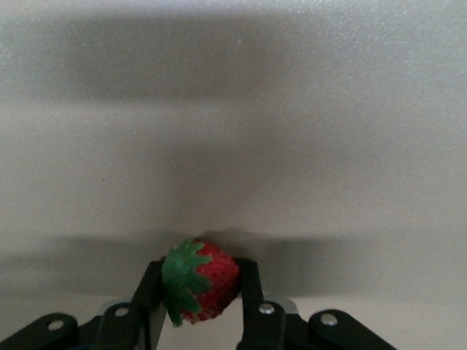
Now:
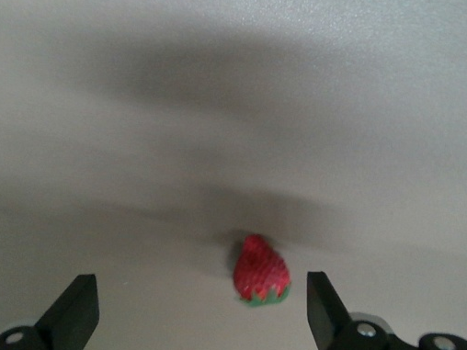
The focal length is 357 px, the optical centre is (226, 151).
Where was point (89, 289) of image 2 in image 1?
on the gripper
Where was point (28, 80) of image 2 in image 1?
hidden
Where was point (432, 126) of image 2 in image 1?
[442, 304]
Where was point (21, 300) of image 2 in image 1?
out of view
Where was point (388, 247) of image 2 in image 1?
out of view
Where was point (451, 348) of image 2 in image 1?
on the gripper
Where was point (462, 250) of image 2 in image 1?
out of view
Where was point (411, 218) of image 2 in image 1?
out of view
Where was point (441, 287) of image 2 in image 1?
out of view
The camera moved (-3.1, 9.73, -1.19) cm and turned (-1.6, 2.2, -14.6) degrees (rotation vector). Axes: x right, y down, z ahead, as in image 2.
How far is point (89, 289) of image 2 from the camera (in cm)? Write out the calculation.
Match in image 1: it moves with the camera, so can't triangulate
Estimated depth ≈ 14.1 cm
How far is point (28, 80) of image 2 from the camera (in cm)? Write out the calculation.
Match in image 1: hidden, so can't triangulate
Estimated depth ≈ 18.6 cm
